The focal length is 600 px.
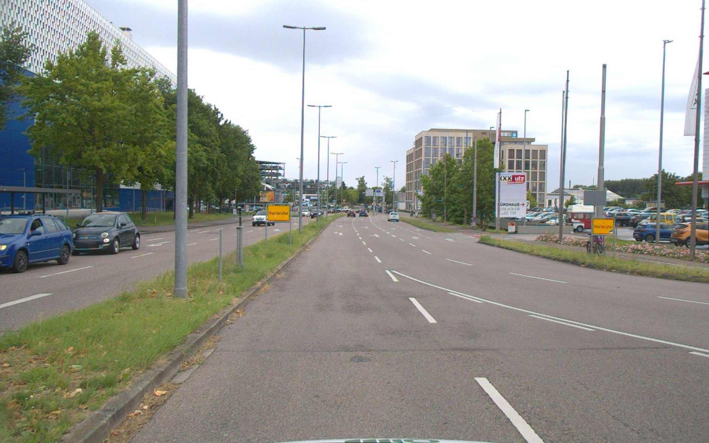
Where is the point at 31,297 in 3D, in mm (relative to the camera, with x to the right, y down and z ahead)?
(-6032, 1385, 10925)

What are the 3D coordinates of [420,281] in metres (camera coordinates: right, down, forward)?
(1.54, 1.54, 15.14)

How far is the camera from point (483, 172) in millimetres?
66733

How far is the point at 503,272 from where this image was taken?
1890cm

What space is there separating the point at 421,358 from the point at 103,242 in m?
17.7

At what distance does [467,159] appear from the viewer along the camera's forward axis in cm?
7005

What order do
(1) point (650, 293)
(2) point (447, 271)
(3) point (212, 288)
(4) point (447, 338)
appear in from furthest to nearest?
1. (2) point (447, 271)
2. (1) point (650, 293)
3. (3) point (212, 288)
4. (4) point (447, 338)

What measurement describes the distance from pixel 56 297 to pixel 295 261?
9.63m

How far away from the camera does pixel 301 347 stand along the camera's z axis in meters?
7.19

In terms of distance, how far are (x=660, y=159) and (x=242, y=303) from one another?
3922 cm

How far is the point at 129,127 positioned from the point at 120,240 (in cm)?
2464

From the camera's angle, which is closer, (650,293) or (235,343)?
(235,343)

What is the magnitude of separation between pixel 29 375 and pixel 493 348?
5018 mm

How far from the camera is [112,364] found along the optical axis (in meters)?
5.50

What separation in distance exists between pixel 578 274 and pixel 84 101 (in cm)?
3566

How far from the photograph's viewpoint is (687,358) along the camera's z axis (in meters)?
7.01

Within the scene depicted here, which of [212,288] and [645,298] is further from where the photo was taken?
[645,298]

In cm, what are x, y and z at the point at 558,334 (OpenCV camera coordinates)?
(277, 155, 834)

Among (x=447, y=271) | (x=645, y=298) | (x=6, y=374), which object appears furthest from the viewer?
(x=447, y=271)

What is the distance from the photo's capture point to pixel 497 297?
12.4 meters

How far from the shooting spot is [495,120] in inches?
2286

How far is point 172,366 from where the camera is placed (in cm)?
579

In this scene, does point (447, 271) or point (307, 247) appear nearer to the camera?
point (447, 271)
